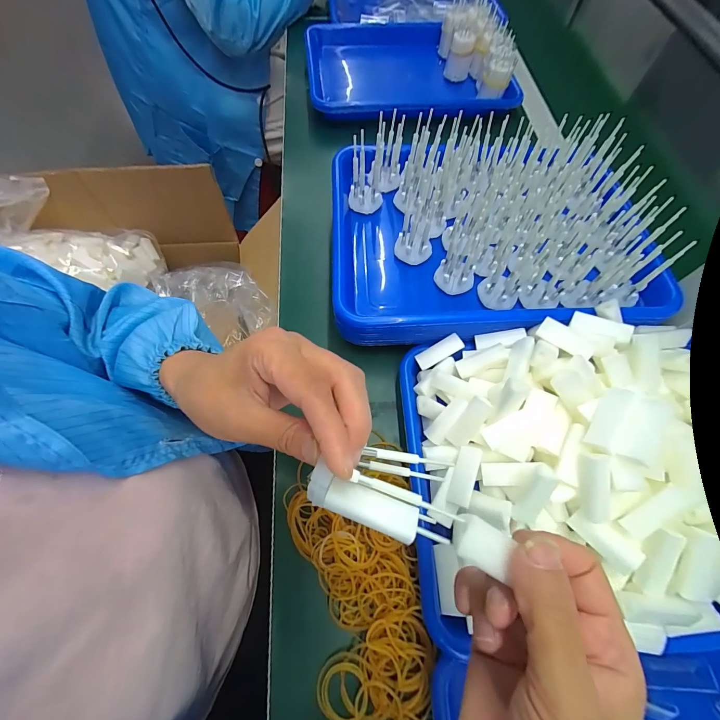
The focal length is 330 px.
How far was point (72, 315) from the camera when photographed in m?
0.261

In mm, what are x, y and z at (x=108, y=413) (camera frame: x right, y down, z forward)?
(-152, 32, 202)

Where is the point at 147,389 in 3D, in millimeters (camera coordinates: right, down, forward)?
(-152, 21, 239)

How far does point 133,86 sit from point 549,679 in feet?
4.015

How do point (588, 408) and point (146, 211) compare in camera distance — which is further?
point (146, 211)

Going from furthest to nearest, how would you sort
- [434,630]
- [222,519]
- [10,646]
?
[222,519] → [434,630] → [10,646]

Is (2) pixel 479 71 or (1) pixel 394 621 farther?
(2) pixel 479 71

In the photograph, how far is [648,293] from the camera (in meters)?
0.324

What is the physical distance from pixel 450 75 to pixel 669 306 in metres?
0.529

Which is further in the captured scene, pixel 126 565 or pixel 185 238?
pixel 185 238

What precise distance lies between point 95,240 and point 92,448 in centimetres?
55.4

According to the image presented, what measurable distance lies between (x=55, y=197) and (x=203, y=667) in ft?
2.336

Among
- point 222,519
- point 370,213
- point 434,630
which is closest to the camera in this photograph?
point 434,630

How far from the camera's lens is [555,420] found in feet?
0.913

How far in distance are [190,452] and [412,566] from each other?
198mm

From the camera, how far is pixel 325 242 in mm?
901

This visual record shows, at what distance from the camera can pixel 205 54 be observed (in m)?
0.746

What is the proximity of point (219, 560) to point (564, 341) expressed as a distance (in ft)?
1.141

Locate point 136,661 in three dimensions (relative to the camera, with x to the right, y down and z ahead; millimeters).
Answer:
(-122, 164, 182)

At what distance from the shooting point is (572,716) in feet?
0.375

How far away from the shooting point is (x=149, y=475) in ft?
0.701

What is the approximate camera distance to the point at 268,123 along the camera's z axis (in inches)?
32.68

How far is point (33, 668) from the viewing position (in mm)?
144
